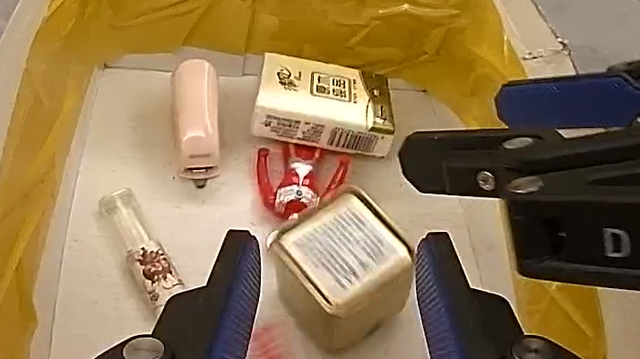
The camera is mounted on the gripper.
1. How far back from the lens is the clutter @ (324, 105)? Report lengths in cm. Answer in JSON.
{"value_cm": 29.0}
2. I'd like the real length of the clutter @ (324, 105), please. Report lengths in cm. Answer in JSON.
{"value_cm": 7.4}
